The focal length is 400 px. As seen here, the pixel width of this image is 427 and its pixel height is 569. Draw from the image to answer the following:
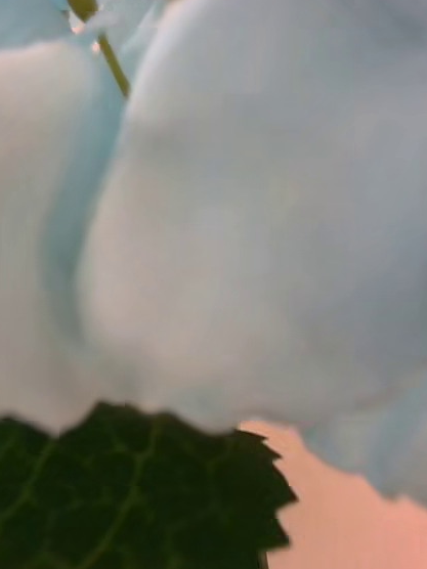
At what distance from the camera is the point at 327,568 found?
0.619ft

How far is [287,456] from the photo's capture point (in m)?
0.20

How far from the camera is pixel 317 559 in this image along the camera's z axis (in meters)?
0.19

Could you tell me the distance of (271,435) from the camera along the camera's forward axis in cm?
20.7

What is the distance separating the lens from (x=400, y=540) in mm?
183

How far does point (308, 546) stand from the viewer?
0.631 feet

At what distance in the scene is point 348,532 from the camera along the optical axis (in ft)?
0.62

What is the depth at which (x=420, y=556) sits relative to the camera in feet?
0.59

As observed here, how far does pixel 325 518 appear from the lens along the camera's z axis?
0.19m
